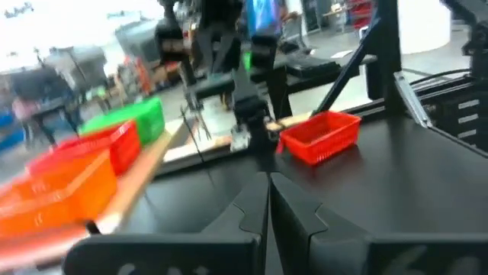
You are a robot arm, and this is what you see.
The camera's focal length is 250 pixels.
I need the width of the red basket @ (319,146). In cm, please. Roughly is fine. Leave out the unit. 17
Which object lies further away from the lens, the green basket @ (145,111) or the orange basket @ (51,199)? green basket
